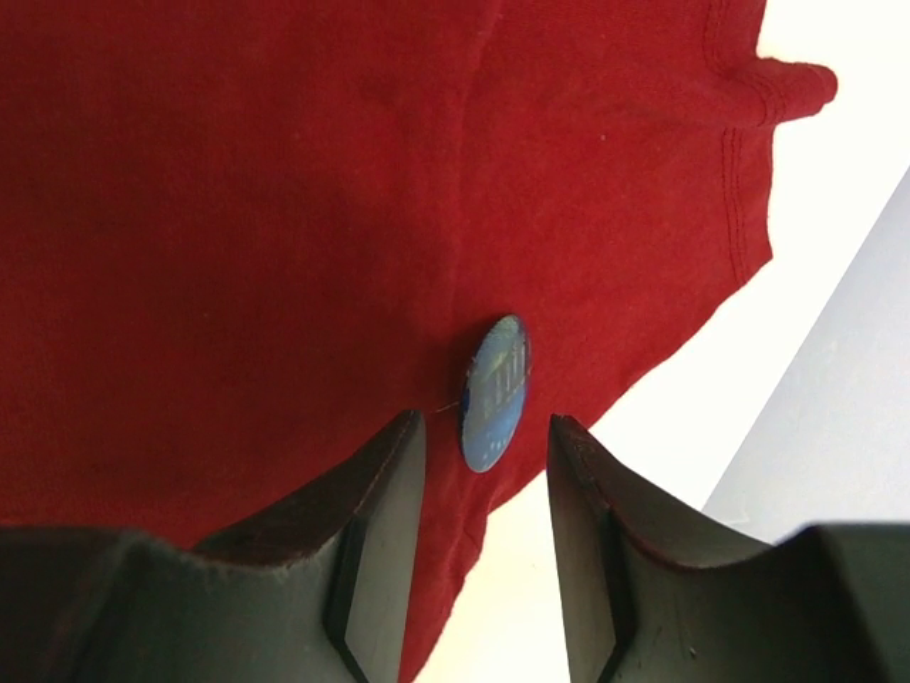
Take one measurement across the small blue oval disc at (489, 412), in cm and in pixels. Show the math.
Actual size ≈ 4.3 cm
Opposite edges: (475, 471), (513, 317)
Apparent size = √((513 − 475)² + (471 − 317)²) = 159 px
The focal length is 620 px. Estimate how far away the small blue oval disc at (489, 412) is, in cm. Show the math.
Distance = focal length × actual size ÷ apparent size = 620 × 4.3 ÷ 159 = 16.8 cm
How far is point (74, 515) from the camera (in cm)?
11.2
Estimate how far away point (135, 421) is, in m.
0.113
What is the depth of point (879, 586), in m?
0.031
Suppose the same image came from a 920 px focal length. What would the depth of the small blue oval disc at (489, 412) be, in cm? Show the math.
Distance = focal length × actual size ÷ apparent size = 920 × 4.3 ÷ 159 = 24.9 cm
